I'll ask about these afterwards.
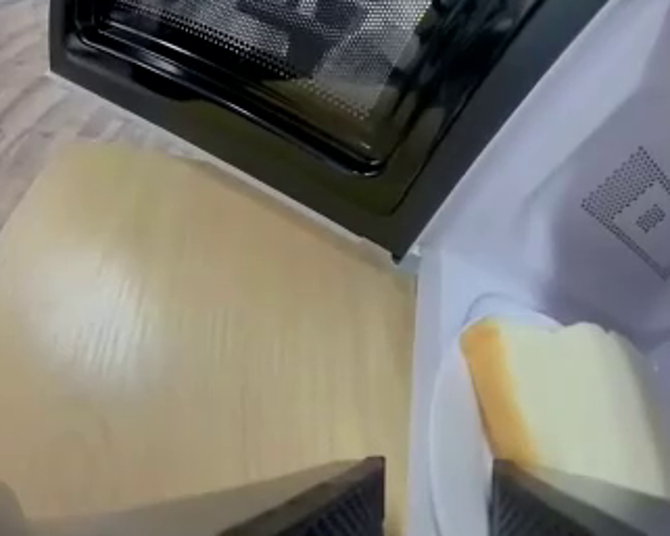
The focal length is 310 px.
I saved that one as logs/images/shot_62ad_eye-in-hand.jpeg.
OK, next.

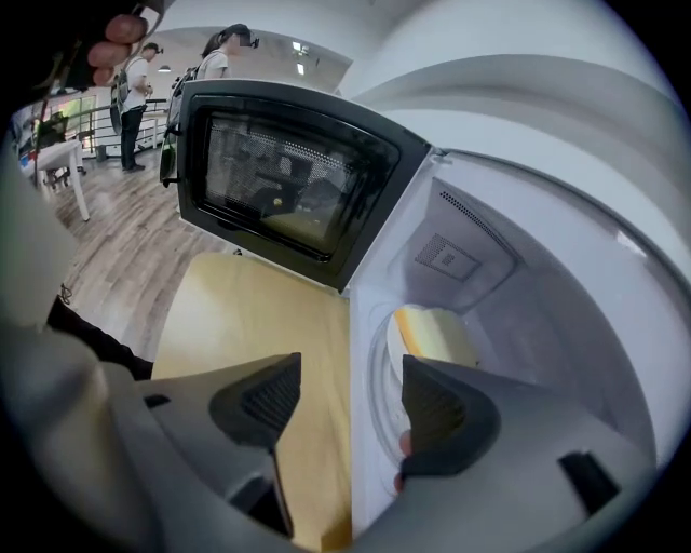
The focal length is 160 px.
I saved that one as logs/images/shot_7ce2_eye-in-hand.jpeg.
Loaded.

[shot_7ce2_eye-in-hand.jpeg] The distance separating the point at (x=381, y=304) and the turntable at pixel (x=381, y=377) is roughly 11 cm.
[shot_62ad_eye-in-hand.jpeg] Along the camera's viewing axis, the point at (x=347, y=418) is 15 cm out.
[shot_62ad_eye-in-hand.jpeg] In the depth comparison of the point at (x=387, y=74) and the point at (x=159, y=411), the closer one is the point at (x=159, y=411).
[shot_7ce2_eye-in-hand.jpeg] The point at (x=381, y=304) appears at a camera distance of 25 cm.
